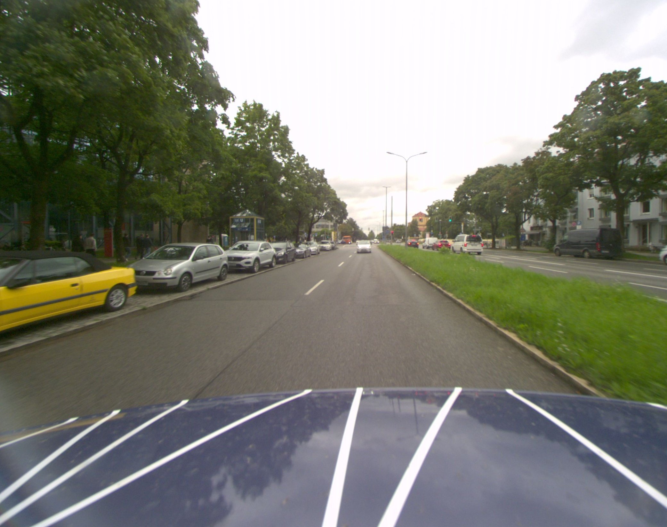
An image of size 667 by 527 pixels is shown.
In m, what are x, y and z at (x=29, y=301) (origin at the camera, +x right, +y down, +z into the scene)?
(-4.93, 0.59, 5.34)

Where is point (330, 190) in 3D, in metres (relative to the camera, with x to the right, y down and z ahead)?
(-0.30, -10.62, 41.53)

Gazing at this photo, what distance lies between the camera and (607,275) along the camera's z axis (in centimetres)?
1144

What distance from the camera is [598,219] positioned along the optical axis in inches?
1375

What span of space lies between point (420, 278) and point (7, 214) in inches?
1126

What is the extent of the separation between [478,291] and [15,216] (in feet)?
96.9

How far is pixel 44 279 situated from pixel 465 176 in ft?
170

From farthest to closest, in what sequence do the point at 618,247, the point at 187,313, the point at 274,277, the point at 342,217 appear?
the point at 342,217, the point at 618,247, the point at 274,277, the point at 187,313

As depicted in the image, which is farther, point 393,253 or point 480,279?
point 393,253

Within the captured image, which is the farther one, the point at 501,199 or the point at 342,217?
the point at 342,217

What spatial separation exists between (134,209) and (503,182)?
130 ft

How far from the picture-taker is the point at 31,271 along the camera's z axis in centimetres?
550

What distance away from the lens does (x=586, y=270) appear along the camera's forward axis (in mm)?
13485

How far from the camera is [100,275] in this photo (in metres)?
6.74

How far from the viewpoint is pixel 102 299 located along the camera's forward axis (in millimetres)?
6570

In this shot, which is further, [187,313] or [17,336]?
[187,313]

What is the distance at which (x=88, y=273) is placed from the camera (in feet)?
21.1

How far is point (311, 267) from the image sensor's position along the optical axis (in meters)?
17.5

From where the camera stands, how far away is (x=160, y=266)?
925 centimetres

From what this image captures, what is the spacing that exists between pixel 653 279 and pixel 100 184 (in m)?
26.8

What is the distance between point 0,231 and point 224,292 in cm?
2504

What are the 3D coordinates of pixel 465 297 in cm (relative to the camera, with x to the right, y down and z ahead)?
(309, 78, 657)

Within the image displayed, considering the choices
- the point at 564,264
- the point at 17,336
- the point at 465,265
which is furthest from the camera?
the point at 564,264
